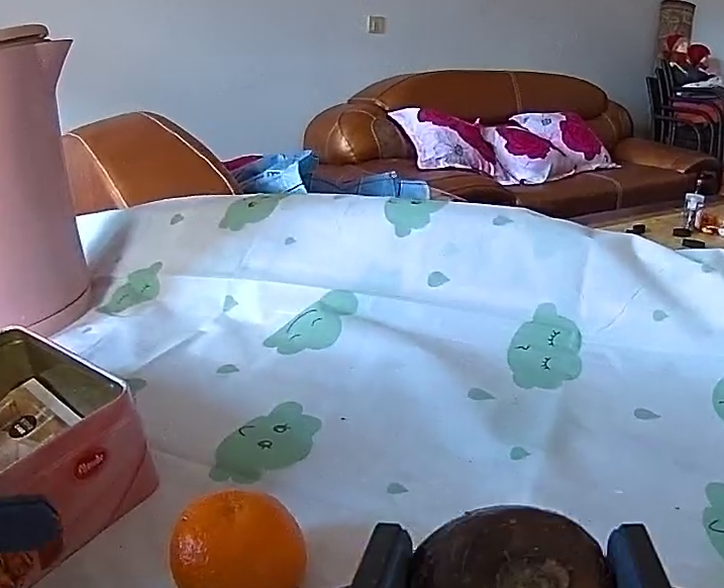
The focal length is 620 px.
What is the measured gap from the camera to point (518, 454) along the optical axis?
0.258 meters

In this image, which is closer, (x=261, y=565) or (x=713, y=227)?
(x=261, y=565)

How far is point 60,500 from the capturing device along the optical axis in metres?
0.214

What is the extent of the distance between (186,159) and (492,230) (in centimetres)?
115.8

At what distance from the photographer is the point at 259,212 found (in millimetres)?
475

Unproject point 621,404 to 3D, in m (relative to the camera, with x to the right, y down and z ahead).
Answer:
(0.131, 0.055, 0.291)

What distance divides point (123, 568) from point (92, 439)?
51 millimetres

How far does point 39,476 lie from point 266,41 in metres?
2.684

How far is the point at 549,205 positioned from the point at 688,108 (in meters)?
1.830

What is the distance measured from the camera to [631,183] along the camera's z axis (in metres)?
2.701

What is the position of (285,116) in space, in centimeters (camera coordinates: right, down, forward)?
(-37.2, -80.4, 274.6)

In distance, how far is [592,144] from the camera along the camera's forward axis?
2934mm

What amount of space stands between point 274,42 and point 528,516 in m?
2.800

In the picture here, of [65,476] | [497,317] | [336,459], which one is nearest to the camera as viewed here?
[65,476]

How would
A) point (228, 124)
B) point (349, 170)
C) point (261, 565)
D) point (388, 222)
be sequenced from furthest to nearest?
point (228, 124), point (349, 170), point (388, 222), point (261, 565)

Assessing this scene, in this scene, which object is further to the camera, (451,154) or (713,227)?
(451,154)

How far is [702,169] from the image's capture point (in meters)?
3.018

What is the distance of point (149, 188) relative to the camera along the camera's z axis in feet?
4.338

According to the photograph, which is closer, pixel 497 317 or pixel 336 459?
pixel 336 459

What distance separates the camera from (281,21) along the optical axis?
259.8 centimetres

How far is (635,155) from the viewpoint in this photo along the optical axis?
3135 millimetres

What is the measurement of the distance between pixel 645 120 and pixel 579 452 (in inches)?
168.71

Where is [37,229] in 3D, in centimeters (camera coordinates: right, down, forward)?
(-24.3, -5.4, 41.5)
